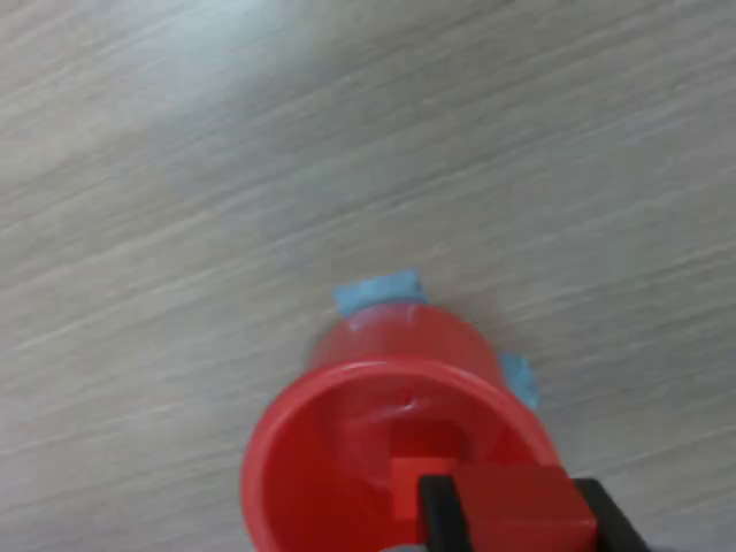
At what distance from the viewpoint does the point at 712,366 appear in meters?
0.265

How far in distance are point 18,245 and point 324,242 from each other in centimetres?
11.8

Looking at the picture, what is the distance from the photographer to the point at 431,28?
9.37 inches

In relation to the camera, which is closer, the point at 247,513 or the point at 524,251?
the point at 247,513

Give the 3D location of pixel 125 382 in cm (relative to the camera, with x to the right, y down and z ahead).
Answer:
(-9.8, 4.2, 28.7)

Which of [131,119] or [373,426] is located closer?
[131,119]

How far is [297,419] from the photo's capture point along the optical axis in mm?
244

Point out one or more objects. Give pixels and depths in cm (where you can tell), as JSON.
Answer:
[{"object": "open red bin", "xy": [345, 461], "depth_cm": 27.6}, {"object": "red cube", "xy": [516, 501]}]

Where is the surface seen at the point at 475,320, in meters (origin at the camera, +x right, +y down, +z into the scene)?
(0.041, 0.016, 0.268)

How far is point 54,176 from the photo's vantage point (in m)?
0.263

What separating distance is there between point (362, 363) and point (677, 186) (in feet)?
0.434

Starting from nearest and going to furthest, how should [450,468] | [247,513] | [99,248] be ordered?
[247,513]
[450,468]
[99,248]

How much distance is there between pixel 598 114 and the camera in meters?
0.242

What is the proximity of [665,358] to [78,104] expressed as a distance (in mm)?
234

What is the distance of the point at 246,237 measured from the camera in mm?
265

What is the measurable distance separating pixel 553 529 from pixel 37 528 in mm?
260

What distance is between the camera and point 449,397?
0.879ft

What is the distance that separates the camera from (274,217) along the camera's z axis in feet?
0.858
